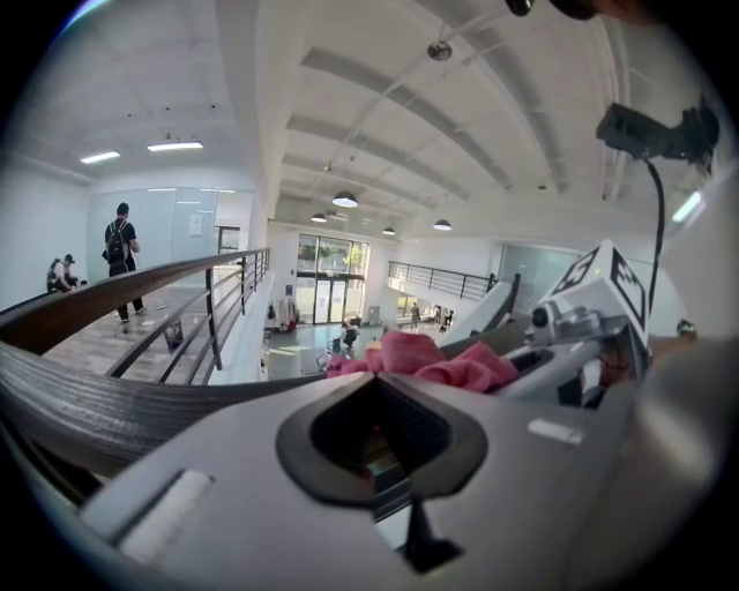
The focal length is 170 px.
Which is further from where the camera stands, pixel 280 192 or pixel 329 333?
pixel 329 333

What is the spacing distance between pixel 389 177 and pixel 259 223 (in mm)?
3924

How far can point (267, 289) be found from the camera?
152.08 inches

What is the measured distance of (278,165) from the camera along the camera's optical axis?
363.1 cm

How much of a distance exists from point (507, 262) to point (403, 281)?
435.8cm

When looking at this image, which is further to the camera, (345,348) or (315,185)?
(345,348)

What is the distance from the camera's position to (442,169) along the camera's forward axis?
12.778 ft

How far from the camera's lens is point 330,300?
8148mm

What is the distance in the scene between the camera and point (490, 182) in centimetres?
391.6

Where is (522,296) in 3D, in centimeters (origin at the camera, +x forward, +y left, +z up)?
(495.2, -527.7, -30.0)

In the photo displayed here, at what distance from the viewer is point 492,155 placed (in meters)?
2.80

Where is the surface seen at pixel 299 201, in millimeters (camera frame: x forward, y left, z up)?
(6267, 2873, 3460)

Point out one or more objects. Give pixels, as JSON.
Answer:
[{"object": "cloth", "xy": [428, 361]}, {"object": "handrail", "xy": [104, 394]}]

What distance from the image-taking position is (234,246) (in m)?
5.88

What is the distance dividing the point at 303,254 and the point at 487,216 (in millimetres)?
7050

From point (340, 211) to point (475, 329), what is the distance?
20.275 feet

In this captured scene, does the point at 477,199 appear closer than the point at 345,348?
Yes

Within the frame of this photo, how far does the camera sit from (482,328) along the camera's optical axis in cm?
335.1
